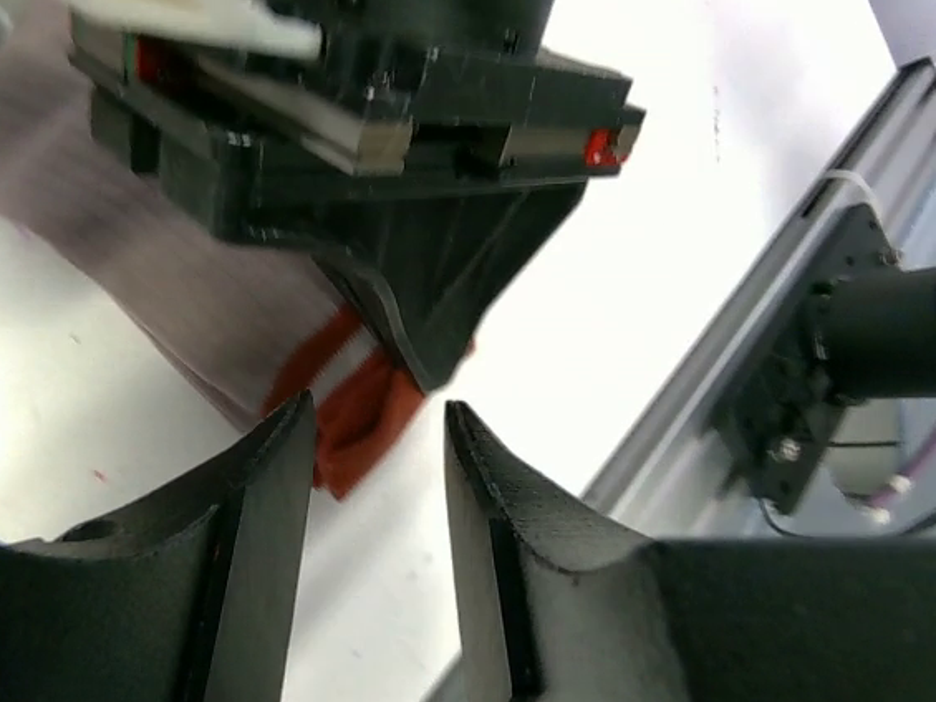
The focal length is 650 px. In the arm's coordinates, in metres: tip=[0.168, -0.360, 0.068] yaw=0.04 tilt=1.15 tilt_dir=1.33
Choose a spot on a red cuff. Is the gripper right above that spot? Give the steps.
Red cuff: at (357, 406)
Spot straight below the gripper: (286, 422)
Gap right in the image ≈ 0.016 m
Gap up in the image ≈ 0.005 m
Image right, in the arm's axes = (cos(yaw), sin(yaw)) = (cos(0.04), sin(0.04)) = (0.999, 0.040)
Image up, in the arm's axes = (-sin(yaw), cos(yaw)) = (-0.040, 0.999)
Move = gap right × image right + gap up × image up = 0.016 × (0.999, 0.040) + 0.005 × (-0.040, 0.999) = (0.016, 0.006) m
New position = tip + move = (0.168, -0.360) + (0.016, 0.006) = (0.184, -0.354) m
Length of the move = √(0.016² + 0.006²) = 0.017 m
Lined up (within 0.02 m)? 0.017 < 0.02, so yes
